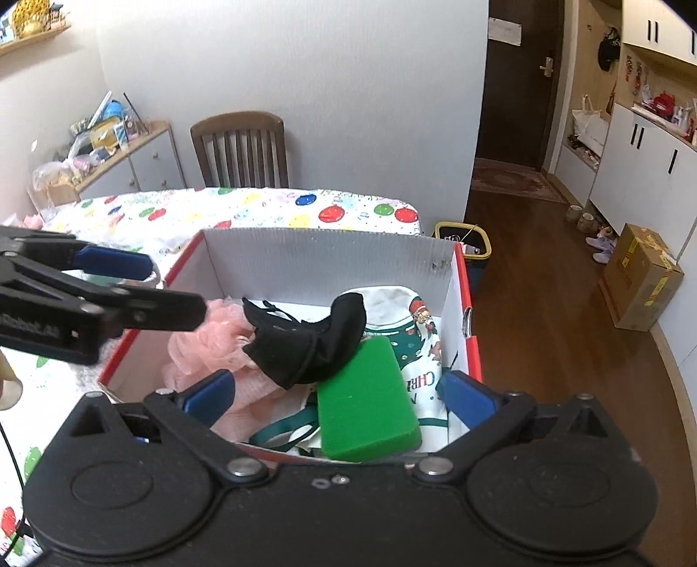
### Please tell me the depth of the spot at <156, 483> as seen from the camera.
1.8 in.

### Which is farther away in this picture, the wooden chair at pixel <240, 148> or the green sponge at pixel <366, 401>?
The wooden chair.

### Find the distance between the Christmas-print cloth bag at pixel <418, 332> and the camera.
12.5 in.

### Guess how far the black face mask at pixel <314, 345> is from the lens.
9.8 in.

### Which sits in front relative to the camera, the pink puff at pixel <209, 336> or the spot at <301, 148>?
The pink puff at pixel <209, 336>.

